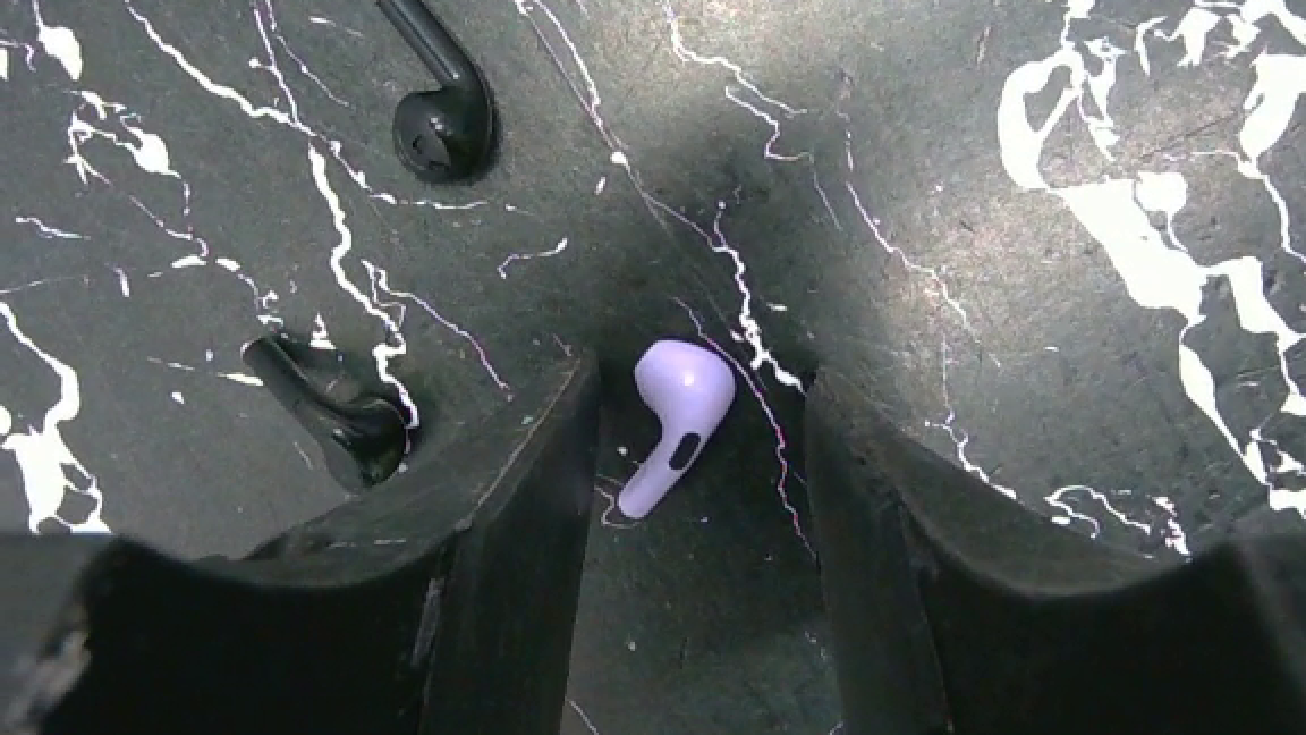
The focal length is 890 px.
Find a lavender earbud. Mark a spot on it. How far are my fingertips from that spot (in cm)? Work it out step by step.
Where the fingertips would meet: pixel (698, 380), depth ≈ 14.9 cm
Lavender earbud: pixel (683, 379), depth ≈ 14.4 cm
Ahead = object depth − fingertip depth = 14.4 − 14.9 = -0.5 cm
Right of the fingertips ≈ -0.2 cm
Down from the fingertips ≈ -0.1 cm
Distance = √(ahead² + right² + down²) = √((-0.5)² + (-0.2)² + (-0.1)²) = 0.5 cm
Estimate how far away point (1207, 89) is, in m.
0.140
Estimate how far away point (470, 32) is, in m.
0.144
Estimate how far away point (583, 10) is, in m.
0.142
